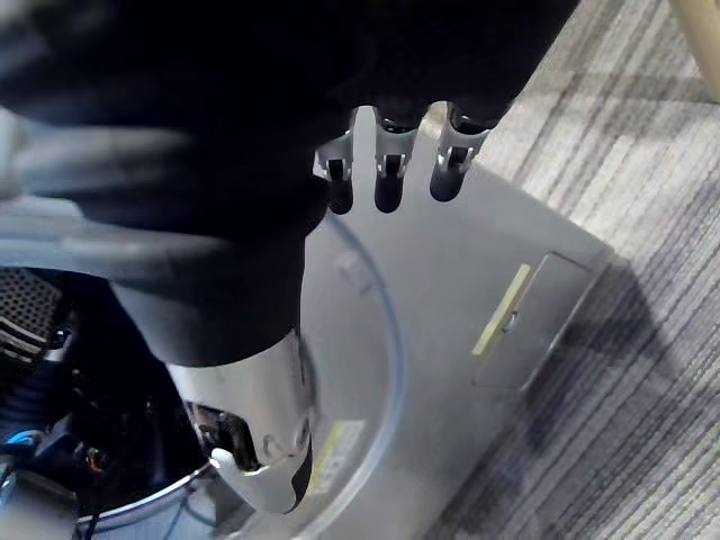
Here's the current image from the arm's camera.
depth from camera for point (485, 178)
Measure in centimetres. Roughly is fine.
approx. 23 centimetres
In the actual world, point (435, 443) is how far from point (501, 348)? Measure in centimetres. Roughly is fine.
approx. 11 centimetres
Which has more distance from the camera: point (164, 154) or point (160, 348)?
point (160, 348)
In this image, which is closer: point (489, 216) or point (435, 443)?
point (489, 216)
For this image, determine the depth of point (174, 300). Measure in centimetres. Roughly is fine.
approx. 6 centimetres
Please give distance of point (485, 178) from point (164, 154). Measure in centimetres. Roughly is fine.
approx. 22 centimetres
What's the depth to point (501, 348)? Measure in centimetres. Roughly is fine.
approx. 31 centimetres
